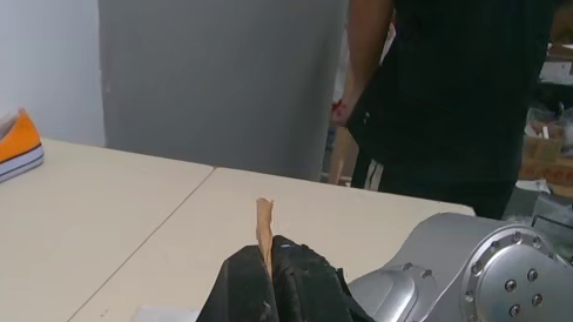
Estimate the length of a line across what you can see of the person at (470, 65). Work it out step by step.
Physical span ≈ 37.3 cm
Opposite edges: (348, 38), (537, 80)
Apparent span = √((537 − 348)² + (80 − 38)²) = 194 px
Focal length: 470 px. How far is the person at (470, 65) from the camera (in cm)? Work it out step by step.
Distance = focal length × physical span / apparent span = 470 × 37.3 / 194 = 90.4 cm
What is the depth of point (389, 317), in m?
0.200
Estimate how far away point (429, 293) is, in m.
0.197
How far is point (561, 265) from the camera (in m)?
0.212
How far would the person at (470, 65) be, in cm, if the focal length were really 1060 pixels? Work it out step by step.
Distance = focal length × physical span / apparent span = 1060 × 37.3 / 194 = 203.8 cm
